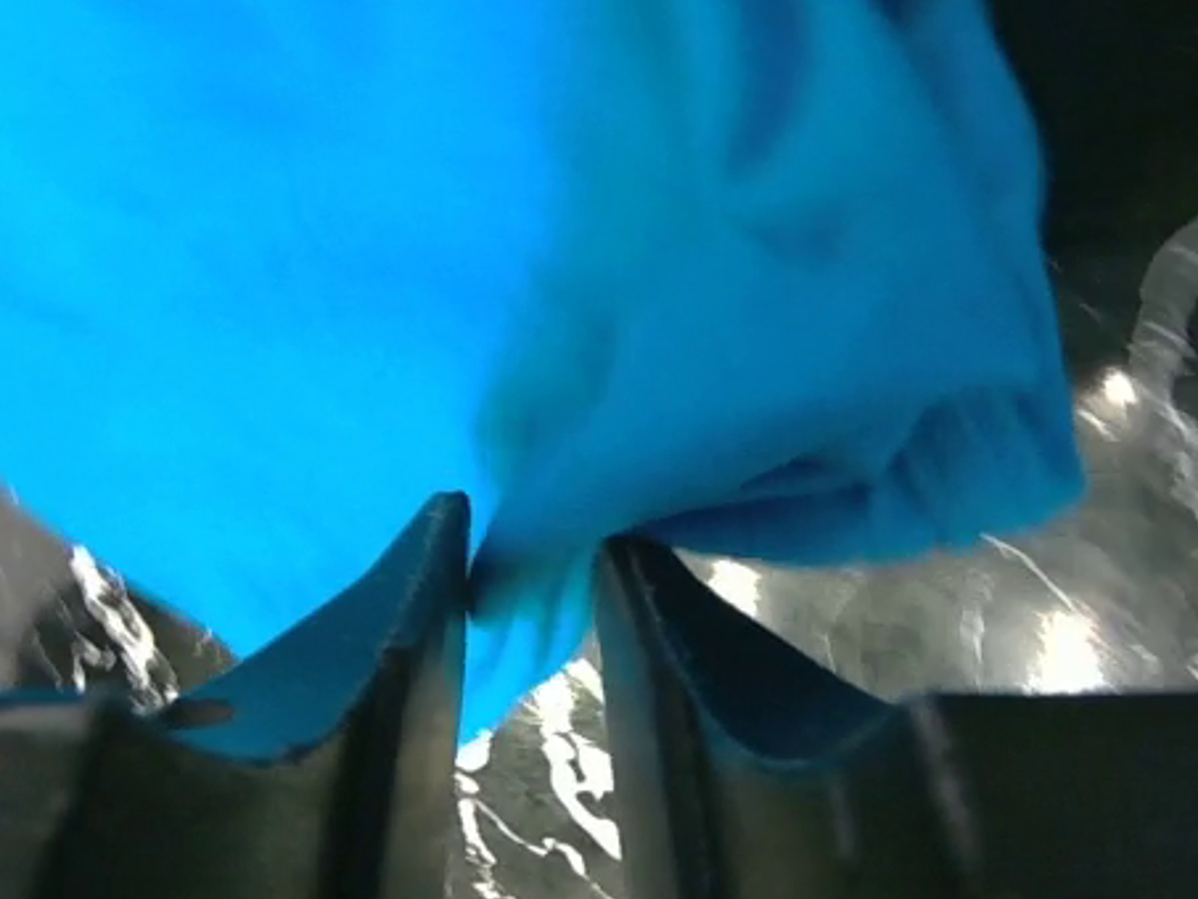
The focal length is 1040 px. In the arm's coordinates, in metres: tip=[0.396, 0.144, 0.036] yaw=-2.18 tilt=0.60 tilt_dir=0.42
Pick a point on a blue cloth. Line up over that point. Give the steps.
Blue cloth: pixel (535, 609)
Spot straight below the gripper: (527, 513)
Gap right in the image ≈ 0.004 m
Gap up in the image ≈ -0.012 m
Image right, in the arm's axes = (cos(yaw), sin(yaw)) = (cos(-2.18), sin(-2.18)) = (-0.572, -0.820)
Image up, in the arm's axes = (-sin(yaw), cos(yaw)) = (0.820, -0.572)
Move = gap right · image right + gap up · image up = 0.004 · (-0.572, -0.820) + (-0.012) · (0.820, -0.572) = (-0.012, 0.004) m
New position = tip + move = (0.396, 0.144) + (-0.012, 0.004) = (0.384, 0.148) m
Length of the move = √((-0.012)² + 0.004²) = 0.013 m
Lined up to begin with (within 0.02 m)? 0.013 < 0.02, so yes
